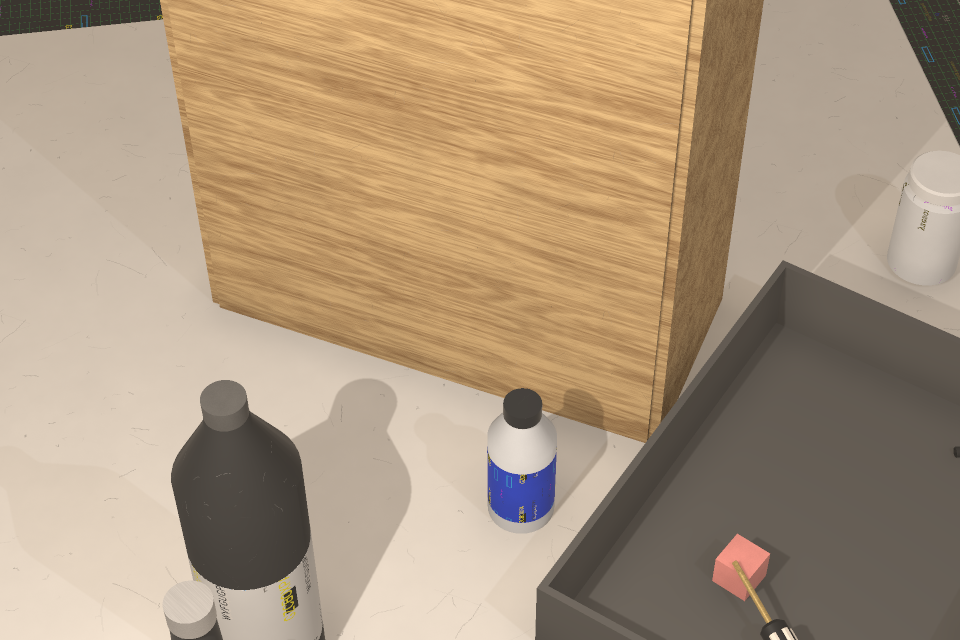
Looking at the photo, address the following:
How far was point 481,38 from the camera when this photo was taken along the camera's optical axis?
1.265m

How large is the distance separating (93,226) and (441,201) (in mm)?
443

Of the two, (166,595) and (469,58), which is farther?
(469,58)

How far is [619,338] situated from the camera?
4.711 feet

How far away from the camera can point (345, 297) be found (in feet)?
5.053

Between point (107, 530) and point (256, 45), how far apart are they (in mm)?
415

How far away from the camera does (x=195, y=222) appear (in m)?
1.697

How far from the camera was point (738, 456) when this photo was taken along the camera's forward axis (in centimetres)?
150.5

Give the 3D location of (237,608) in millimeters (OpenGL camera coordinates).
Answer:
(-170, -202, -1259)

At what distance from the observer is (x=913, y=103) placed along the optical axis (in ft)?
5.910

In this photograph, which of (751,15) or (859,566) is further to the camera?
(859,566)

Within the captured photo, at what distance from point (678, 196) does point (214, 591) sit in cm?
43.4

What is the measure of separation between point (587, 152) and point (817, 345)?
38.6 cm

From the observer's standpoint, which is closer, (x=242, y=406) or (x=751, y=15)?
(x=242, y=406)

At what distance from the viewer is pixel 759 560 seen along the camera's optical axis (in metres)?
1.399

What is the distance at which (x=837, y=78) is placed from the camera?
1.827 m

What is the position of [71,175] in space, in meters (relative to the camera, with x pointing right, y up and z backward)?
(-0.395, 0.140, -1.741)
